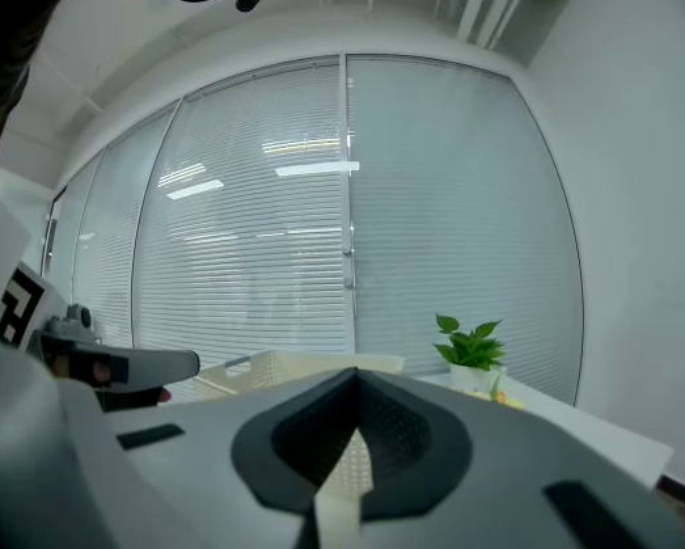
(1) Could you tell me how far apart the spot at (x=328, y=212) and the spot at (x=516, y=340) really are? (in mm) Reply in plain English.
Solution: Around 846 millimeters, point to point.
(2) I'd like the distance from the camera to the spot at (x=197, y=346). (in mm) Reply in plain English.
Solution: Around 688 millimeters.
(3) Depth estimate for the spot at (x=516, y=340), please. (in mm) Reply in plain English.
Solution: That's 551 millimeters.
(4) what's the real distance the spot at (x=197, y=346) to the spot at (x=542, y=295)
(in mm) Reply in plain English.
Solution: They're about 1394 millimeters apart.
(5) Compute the norm of the vector from the spot at (x=286, y=270) to the spot at (x=352, y=218). (in mm) Reply in plain English.
Solution: 294 millimeters
(6) Less than 1000 millimeters between the lens and the spot at (x=462, y=178)? Answer yes or no.
Solution: Yes.
(7) The spot at (x=542, y=295) is how far from the camera? (in mm) Reply in plain English.
Solution: 552 millimeters.
